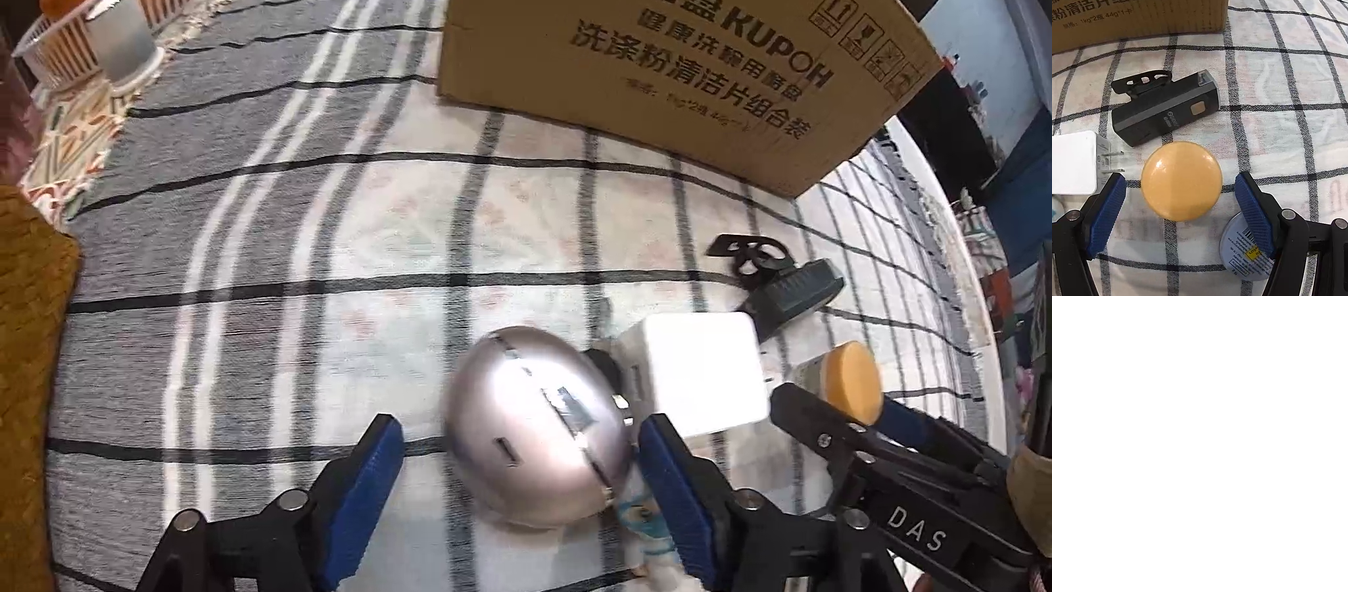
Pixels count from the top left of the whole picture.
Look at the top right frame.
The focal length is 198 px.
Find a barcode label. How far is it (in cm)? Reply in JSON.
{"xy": [1240, 252], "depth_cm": 9.2}
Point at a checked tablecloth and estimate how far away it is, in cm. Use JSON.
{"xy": [1304, 63], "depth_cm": 14.7}
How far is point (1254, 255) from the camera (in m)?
0.09
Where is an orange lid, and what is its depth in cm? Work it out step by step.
Location: (1181, 180)
Edge pixels: (1152, 210), (1210, 152)
Apparent size = √((1210 - 1152)² + (210 - 152)²) = 82 px
Real size ≈ 4.0 cm
Depth = focal length · real size / apparent size = 198 · 4.0 / 82 = 9.7 cm
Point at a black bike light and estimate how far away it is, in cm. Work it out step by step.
Location: (1165, 111)
Edge pixels: (1111, 117), (1216, 87)
Apparent size = √((1216 - 1111)² + (117 - 87)²) = 109 px
Real size ≈ 6.8 cm
Depth = focal length · real size / apparent size = 198 · 6.8 / 109 = 12.4 cm
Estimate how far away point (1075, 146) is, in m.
0.12
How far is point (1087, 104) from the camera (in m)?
0.16
